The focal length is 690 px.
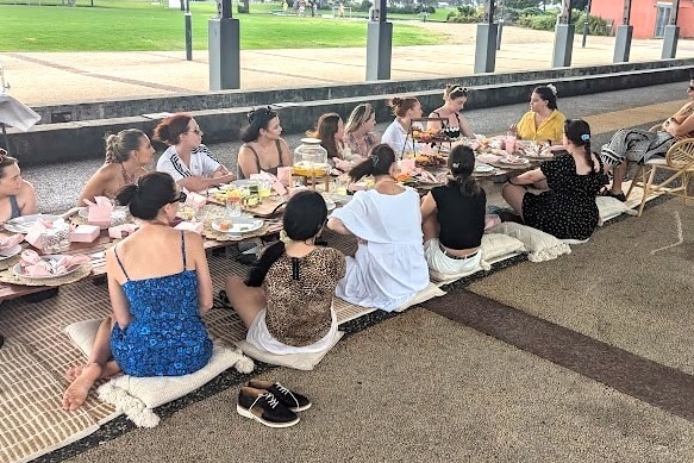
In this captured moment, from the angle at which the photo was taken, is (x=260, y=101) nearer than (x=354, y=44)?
Yes

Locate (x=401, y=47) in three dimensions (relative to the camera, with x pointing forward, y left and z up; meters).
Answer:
(29.61, -2.39, 8.03)

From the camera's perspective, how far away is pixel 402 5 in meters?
70.6

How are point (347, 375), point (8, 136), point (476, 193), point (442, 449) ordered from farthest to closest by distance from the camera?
point (8, 136) → point (476, 193) → point (347, 375) → point (442, 449)

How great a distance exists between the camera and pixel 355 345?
3.98 m

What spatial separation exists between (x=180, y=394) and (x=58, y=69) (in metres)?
16.2

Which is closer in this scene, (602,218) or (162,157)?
(162,157)

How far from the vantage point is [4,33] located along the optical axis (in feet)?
98.8

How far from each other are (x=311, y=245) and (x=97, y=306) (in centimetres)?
167

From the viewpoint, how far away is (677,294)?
4802mm

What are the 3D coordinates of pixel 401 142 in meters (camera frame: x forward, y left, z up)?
(6.37, -0.51, 0.83)

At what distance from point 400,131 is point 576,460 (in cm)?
392

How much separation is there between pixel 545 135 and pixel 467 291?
2.92 metres

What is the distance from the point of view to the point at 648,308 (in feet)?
15.0

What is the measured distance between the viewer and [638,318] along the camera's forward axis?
4.42 m

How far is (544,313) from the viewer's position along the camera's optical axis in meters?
4.46

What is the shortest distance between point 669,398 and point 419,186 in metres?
2.36

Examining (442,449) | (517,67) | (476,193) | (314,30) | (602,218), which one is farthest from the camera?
(314,30)

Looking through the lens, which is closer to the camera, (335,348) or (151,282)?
(151,282)

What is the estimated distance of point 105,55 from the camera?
22574 millimetres

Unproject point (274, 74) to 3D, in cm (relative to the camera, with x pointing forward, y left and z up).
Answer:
(1716, 181, 393)

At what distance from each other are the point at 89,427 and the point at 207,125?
6521mm

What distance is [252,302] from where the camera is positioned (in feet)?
12.9
